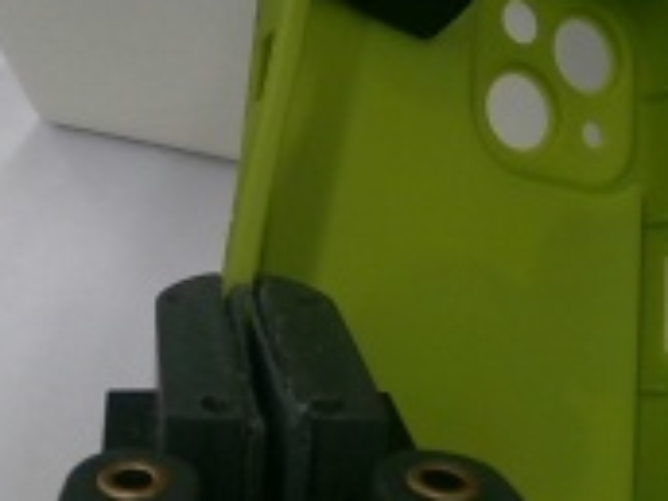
### Estimate the distance that separates the point at (79, 394) and the case at (460, 246). Answer in cm.
17.9 centimeters.

### Checking: how far is the case at (460, 246) from my camera right now, in cm?
14.1 centimeters.

### Guess how far the point at (137, 250) is from the lens. Answer in cm.
31.9 centimeters.

### Report the depth value at the point at (537, 394). Answer in cm.
14.5 centimeters.

### how far the point at (289, 33) from the point at (180, 417)
Answer in cm.
6.8 centimeters.

